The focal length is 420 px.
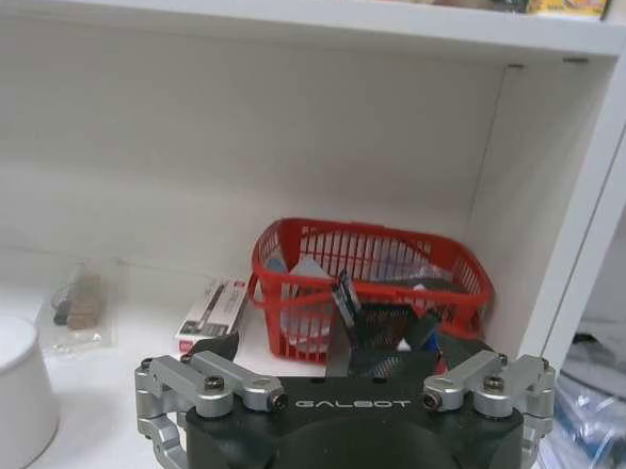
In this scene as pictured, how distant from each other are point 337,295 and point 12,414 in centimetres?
25.7

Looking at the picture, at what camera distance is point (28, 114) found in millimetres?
576

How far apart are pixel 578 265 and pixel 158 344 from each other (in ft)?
1.368

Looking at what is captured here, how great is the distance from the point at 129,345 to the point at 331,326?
0.765ft

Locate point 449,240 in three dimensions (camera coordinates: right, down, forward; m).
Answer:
(0.177, 0.008, 0.540)

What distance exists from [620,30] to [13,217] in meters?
0.755

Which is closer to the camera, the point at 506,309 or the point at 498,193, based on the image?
the point at 506,309

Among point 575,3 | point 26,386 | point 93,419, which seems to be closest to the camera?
point 575,3

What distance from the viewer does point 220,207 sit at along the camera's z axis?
587 mm

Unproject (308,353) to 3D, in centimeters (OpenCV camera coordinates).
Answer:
(-0.4, 12.9, 45.0)

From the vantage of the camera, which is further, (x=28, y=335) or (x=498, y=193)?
(x=498, y=193)

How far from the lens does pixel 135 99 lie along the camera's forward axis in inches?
21.64

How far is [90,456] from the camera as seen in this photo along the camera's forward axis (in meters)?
0.328

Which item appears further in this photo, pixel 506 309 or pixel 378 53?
pixel 378 53

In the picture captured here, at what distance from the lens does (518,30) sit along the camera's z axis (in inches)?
10.38

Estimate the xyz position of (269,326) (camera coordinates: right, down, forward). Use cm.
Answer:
(-4.6, 9.8, 44.5)

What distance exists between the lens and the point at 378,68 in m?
0.500

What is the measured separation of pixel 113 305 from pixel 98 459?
23.2cm

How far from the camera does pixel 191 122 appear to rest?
0.550 metres

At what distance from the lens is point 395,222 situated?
22.19 inches

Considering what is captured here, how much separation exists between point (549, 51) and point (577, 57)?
2.6 cm

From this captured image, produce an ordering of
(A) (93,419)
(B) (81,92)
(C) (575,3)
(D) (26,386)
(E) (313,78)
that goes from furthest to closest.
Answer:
(B) (81,92) > (E) (313,78) > (A) (93,419) > (D) (26,386) > (C) (575,3)

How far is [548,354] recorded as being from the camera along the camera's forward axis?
33.9 cm
